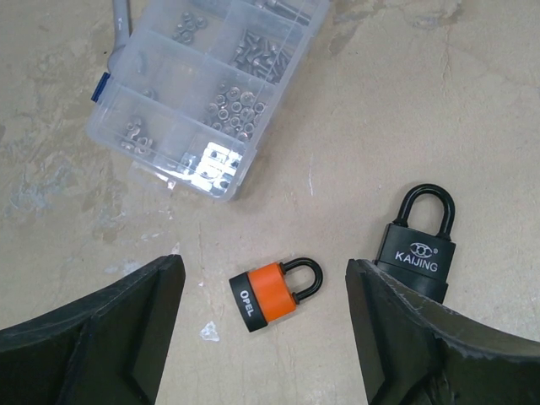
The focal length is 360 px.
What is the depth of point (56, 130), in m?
0.343
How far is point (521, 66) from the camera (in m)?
0.298
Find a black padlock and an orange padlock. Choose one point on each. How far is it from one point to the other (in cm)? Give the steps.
Black padlock: at (415, 255), depth ≈ 27.0 cm
Orange padlock: at (266, 301), depth ≈ 28.3 cm
Difference across the image ≈ 11.8 cm
Depth difference = 28.3 − 27.0 = 1.3 cm
Straight-line distance = √(difference across the image² + depth difference²) = √(11.8² + 1.3²) = 11.9 cm
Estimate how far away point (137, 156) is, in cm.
28.4
